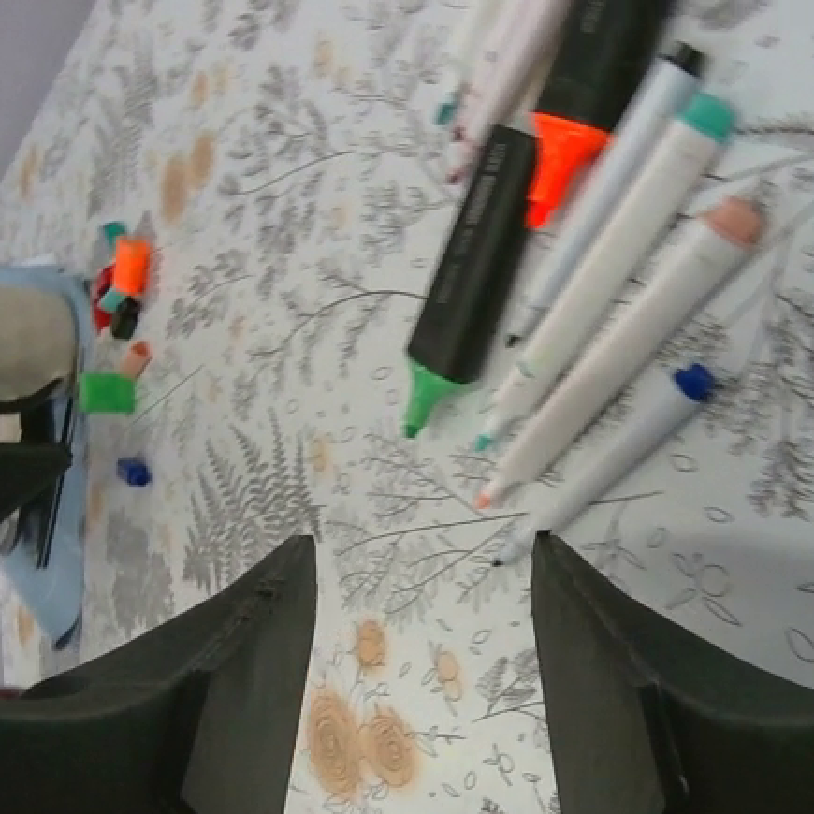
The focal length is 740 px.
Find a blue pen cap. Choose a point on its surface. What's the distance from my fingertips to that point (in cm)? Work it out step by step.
Where the fingertips would meet: pixel (424, 552), depth ≈ 14.9 cm
Blue pen cap: pixel (706, 113), depth ≈ 16.4 cm
Ahead = object depth - fingertip depth = 16.4 - 14.9 = 1.5 cm
Right of the fingertips ≈ 6.3 cm
Down from the fingertips ≈ -9.7 cm
Total distance = sqrt(ahead^2 + right^2 + down^2) = sqrt(1.5^2 + 6.3^2 + (-9.7)^2) = 11.7 cm
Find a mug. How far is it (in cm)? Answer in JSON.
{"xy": [4, 341], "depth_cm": 53.1}
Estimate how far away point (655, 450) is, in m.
0.186
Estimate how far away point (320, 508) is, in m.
0.308
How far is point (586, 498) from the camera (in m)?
0.203
